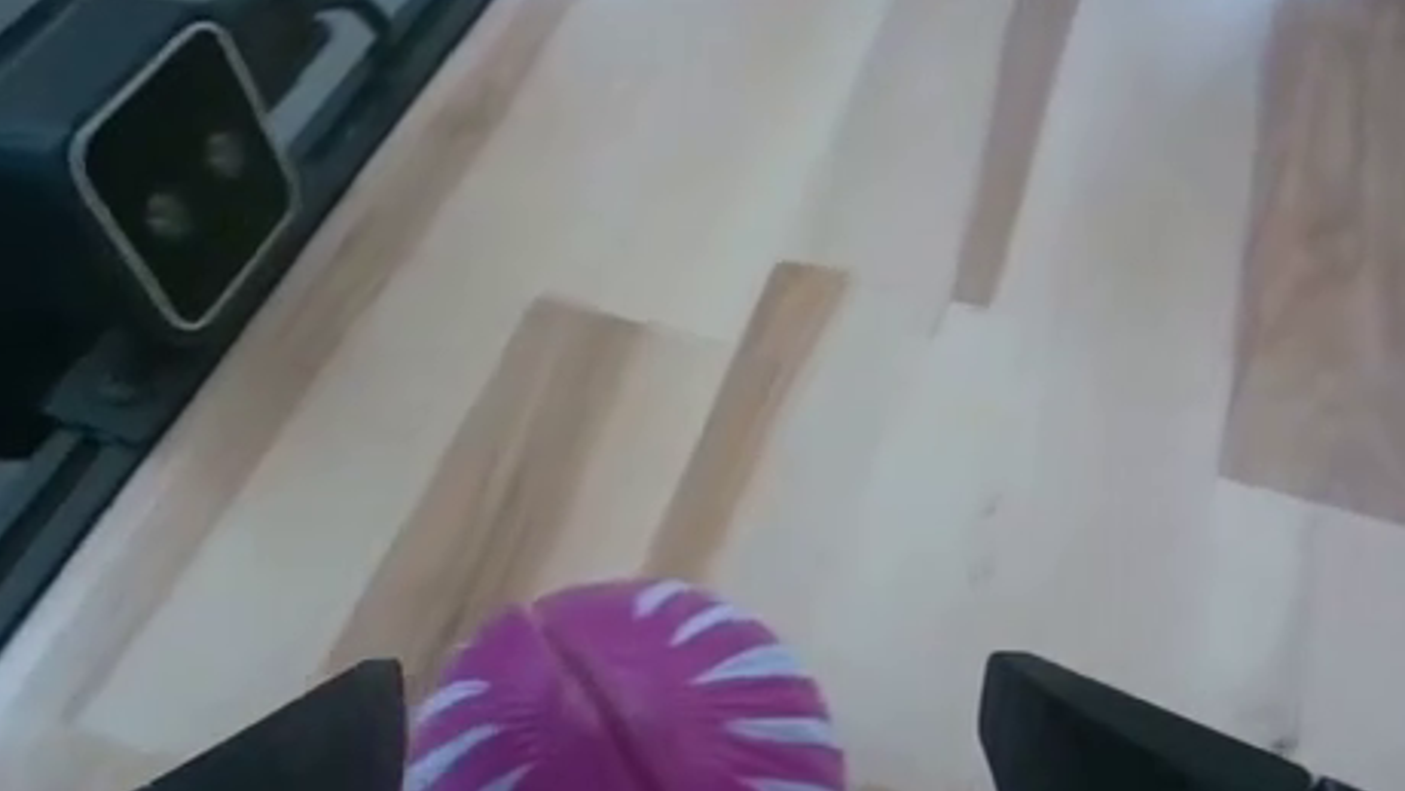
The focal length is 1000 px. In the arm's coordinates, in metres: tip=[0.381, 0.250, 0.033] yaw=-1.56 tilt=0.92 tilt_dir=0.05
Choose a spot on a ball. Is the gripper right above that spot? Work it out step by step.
Ball: at (624, 786)
Spot straight below the gripper: (697, 702)
Gap right in the picture ≈ -0.009 m
Gap up in the picture ≈ -0.009 m
Picture right, in the arm's axes = (cos(yaw), sin(yaw)) = (cos(-1.56), sin(-1.56)) = (0.011, -1.000)
Picture up, in the arm's axes = (-sin(yaw), cos(yaw)) = (1.000, 0.011)
Move = gap right · picture right + gap up · picture up = -0.009 · (0.011, -1.000) + (-0.009) · (1.000, 0.011) = (-0.009, 0.009) m
New position = tip + move = (0.381, 0.250) + (-0.009, 0.009) = (0.372, 0.259) m
Length of the move = √((-0.009)² + 0.009²) = 0.013 m
Lined up (within 0.02 m)? 0.013 < 0.02, so yes
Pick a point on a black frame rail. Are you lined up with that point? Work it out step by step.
Black frame rail: at (120, 386)
Spot straight below the gripper: (697, 702)
Gap right in the picture ≈ -0.107 m
Gap up in the picture ≈ 0.084 m
Picture right, in the arm's axes = (cos(yaw), sin(yaw)) = (cos(-1.56), sin(-1.56)) = (0.011, -1.000)
Picture up, in the arm's axes = (-sin(yaw), cos(yaw)) = (1.000, 0.011)
Move = gap right · picture right + gap up · picture up = -0.107 · (0.011, -1.000) + 0.084 · (1.000, 0.011) = (0.083, 0.108) m
New position = tip + move = (0.381, 0.250) + (0.083, 0.108) = (0.464, 0.358) m
Length of the move = √(0.083² + 0.108²) = 0.136 m
Lined up (within 0.02 m)? 0.136 ≥ 0.02, so no
